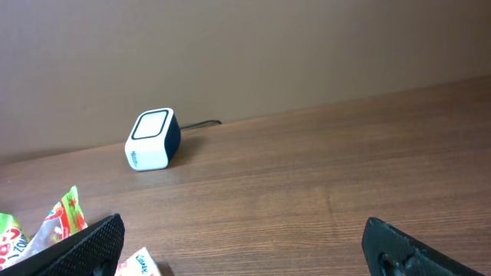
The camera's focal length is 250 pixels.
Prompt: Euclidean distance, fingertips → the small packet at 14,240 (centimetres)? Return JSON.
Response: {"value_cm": 39.4}

